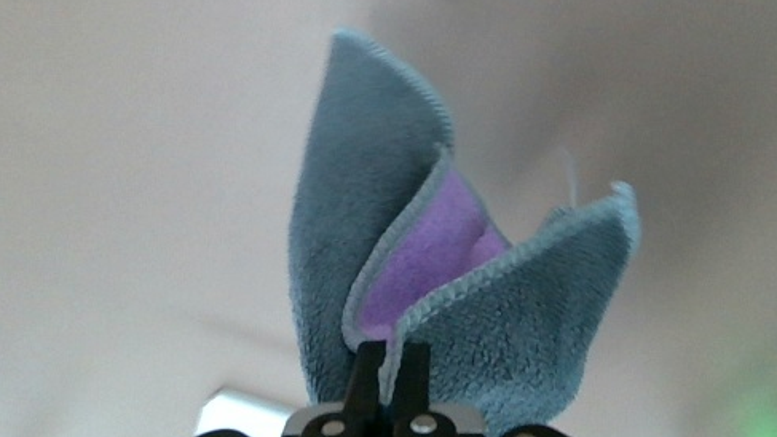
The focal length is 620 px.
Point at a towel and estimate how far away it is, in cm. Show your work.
Position in the image: (402, 257)
Edges: (294, 206), (615, 286)
Size in the image = sqrt((615 - 294)^2 + (286 - 206)^2) = 331 px
True size ≈ 10.5 cm
Distance = focal length * true size / size in the image = 620 * 10.5 / 331 = 19.7 cm
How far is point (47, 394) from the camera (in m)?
0.72
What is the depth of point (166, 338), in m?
0.62
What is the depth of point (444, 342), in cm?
16.5
